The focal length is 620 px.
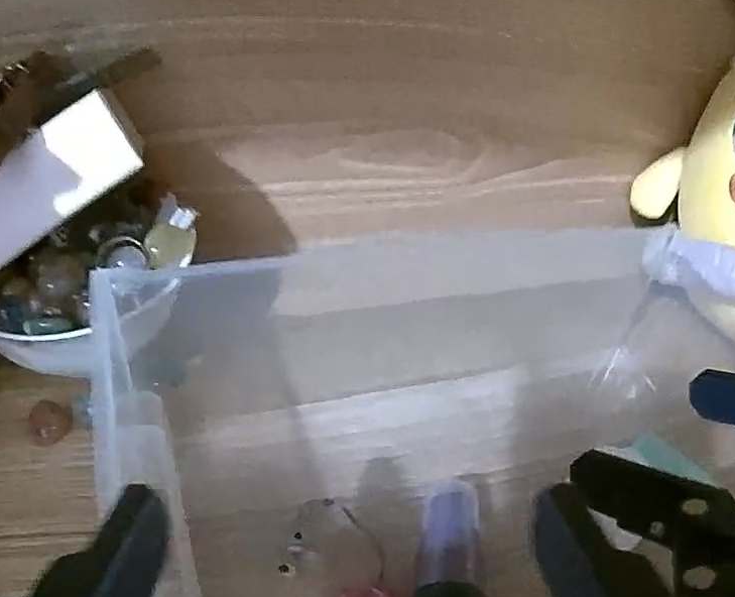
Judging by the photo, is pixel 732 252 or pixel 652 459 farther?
pixel 732 252

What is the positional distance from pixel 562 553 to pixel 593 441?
0.18 meters

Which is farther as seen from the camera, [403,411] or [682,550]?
[403,411]

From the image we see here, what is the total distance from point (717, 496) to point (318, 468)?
0.495 feet

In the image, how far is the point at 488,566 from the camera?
0.21 metres

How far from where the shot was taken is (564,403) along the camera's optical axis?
0.915 feet

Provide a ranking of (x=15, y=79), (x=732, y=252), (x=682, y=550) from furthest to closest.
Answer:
(x=732, y=252), (x=15, y=79), (x=682, y=550)

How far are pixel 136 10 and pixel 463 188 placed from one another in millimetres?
201

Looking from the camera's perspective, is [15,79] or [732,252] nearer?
[15,79]

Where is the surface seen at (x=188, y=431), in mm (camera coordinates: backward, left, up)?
(-238, 72, -53)

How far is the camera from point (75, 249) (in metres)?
0.22

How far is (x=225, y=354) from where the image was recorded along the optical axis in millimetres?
225

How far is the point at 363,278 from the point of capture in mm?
223

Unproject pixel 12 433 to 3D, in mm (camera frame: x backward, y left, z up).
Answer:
(-224, 148, -55)

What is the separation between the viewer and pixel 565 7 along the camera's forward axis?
29.1 centimetres

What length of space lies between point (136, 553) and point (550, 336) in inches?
9.20

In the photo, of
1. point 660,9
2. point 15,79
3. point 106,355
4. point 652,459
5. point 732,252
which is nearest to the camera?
point 106,355

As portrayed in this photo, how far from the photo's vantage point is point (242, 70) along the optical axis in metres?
0.27

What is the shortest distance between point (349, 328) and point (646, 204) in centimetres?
23.9

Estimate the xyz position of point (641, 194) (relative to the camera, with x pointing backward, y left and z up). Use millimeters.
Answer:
(-370, -177, 69)

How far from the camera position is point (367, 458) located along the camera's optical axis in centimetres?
24.2

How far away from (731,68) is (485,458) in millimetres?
275

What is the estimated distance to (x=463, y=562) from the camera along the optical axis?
0.18 m
